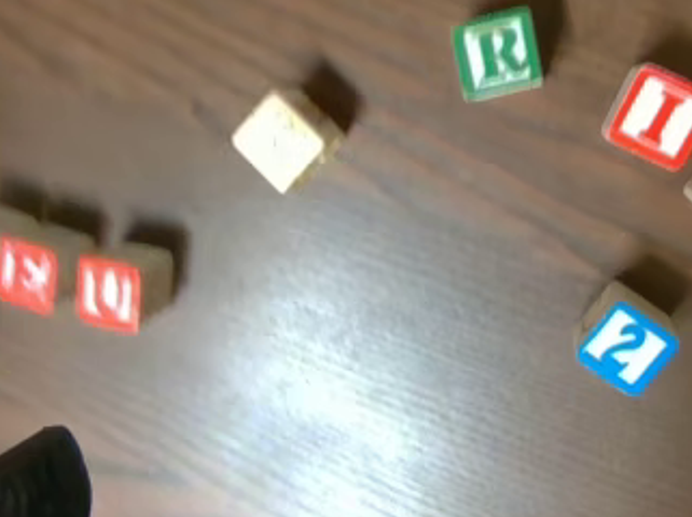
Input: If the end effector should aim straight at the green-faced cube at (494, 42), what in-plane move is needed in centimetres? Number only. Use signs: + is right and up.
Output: 2.8, 1.7
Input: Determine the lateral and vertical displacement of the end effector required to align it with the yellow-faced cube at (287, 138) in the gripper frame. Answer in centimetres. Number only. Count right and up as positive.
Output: -5.4, -2.3
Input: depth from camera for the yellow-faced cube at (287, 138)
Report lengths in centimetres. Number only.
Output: 28.4
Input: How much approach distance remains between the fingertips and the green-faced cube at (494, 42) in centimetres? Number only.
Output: 19.3
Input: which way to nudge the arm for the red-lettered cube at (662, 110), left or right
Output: right
